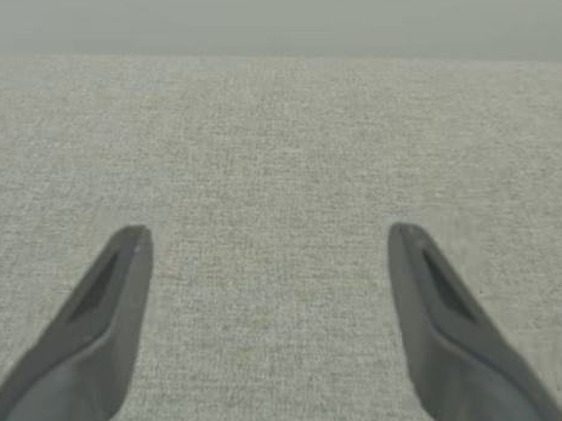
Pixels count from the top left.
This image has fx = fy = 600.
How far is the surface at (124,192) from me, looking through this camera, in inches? Approximately 9.3 inches.
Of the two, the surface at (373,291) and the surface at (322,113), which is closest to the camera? The surface at (373,291).
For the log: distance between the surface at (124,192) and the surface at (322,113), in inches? Approximately 4.3 inches.
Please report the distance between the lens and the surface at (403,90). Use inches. Approximately 12.7 inches.
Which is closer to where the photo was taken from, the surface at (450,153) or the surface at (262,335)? The surface at (262,335).
